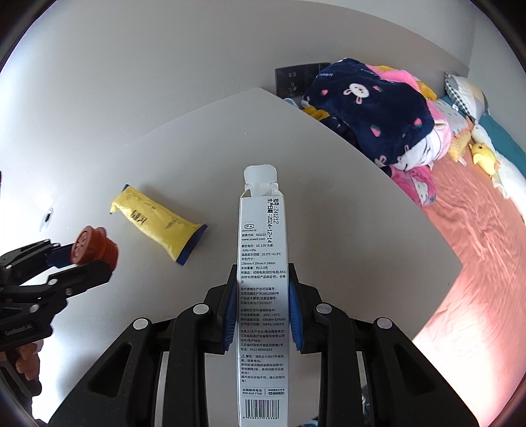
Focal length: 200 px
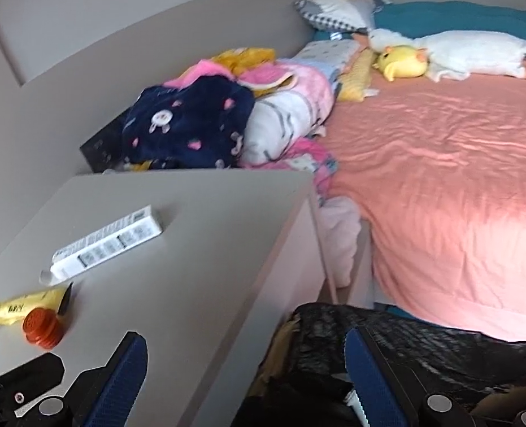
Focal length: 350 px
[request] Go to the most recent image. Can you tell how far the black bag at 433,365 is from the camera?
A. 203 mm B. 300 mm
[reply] B
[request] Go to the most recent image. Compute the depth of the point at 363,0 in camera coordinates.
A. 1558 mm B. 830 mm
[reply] A
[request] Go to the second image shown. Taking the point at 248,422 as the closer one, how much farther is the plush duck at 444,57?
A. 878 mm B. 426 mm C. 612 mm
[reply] A
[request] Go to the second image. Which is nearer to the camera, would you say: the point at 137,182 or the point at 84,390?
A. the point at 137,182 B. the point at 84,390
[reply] B
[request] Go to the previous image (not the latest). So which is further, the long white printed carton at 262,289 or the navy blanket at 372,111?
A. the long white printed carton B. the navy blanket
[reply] B
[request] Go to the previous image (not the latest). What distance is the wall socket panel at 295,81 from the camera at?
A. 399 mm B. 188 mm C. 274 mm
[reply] A
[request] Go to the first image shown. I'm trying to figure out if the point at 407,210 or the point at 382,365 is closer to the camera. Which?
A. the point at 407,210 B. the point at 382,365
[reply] B
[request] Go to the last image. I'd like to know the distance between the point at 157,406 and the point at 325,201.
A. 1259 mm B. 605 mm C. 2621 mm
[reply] B
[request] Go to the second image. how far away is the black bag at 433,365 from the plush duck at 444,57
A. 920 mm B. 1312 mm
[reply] B
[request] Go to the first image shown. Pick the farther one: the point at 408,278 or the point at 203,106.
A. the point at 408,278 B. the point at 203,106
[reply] B
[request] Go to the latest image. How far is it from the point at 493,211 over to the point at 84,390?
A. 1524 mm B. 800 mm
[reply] B
